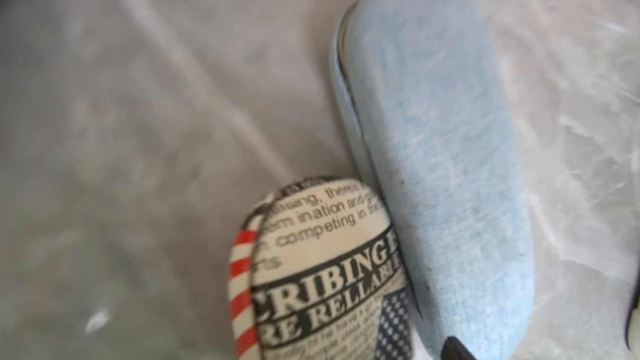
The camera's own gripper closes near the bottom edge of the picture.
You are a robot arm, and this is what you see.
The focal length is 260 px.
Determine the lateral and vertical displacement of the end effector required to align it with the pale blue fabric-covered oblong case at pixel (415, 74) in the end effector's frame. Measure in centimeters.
2.0 centimeters to the right, then 8.5 centimeters up

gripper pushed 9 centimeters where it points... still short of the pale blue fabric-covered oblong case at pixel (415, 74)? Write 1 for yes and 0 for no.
0

